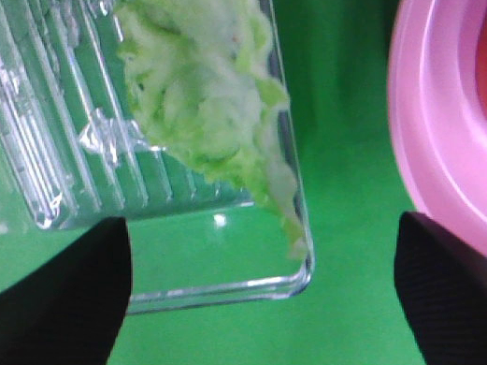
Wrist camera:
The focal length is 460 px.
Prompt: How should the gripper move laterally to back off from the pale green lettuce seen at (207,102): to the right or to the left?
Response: Right

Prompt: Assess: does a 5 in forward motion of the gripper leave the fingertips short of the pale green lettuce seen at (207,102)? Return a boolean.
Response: False

